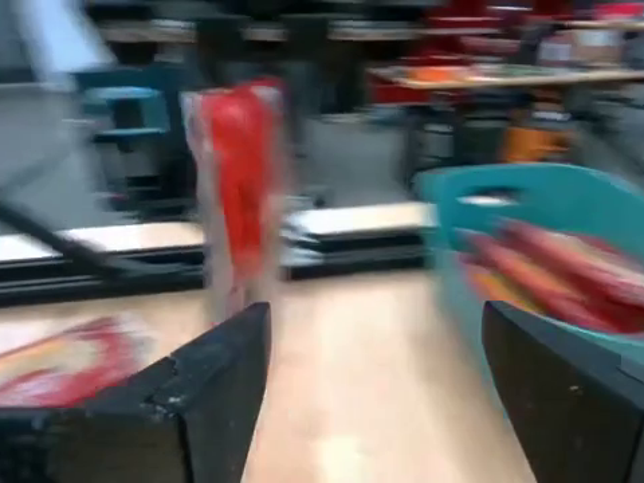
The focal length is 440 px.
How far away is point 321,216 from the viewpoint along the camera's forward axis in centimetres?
61.1

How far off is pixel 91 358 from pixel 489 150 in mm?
2728

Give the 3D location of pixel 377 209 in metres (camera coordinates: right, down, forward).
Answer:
(0.081, -0.045, 0.624)

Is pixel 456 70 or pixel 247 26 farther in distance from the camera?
pixel 456 70

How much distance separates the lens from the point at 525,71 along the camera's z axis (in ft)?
9.104

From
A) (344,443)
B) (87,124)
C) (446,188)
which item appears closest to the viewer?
(344,443)

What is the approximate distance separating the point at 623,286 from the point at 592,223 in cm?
15.2

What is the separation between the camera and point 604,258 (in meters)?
0.329

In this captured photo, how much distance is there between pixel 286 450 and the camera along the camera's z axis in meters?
0.302

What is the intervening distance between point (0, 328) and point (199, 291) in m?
0.193

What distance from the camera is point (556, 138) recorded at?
264.3 centimetres

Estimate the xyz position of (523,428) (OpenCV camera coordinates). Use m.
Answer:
(0.041, 0.038, 0.085)

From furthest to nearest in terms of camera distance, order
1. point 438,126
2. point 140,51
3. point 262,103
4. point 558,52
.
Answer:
point 558,52
point 438,126
point 140,51
point 262,103

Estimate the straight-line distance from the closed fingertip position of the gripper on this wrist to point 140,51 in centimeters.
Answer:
23.0

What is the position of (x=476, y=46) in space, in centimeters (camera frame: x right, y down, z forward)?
(109.0, -137.2, 300.4)

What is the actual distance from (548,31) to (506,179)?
3.241 metres

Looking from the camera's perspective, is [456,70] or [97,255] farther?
[456,70]

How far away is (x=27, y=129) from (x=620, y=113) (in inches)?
200.39

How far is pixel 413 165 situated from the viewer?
110.85 inches

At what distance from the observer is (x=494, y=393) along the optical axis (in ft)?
1.100

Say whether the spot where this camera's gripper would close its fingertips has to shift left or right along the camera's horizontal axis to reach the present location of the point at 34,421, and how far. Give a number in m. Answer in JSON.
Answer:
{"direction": "left", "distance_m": 0.037}

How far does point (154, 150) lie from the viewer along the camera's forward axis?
2486 mm

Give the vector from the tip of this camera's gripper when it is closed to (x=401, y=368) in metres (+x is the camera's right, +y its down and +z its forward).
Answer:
(0.054, 0.089, 0.256)

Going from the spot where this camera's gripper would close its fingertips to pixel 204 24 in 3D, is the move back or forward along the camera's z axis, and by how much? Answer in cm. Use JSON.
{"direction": "forward", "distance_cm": 10.9}

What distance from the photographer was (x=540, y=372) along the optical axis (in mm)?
79

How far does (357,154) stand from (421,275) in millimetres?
2965

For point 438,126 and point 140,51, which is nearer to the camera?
point 140,51
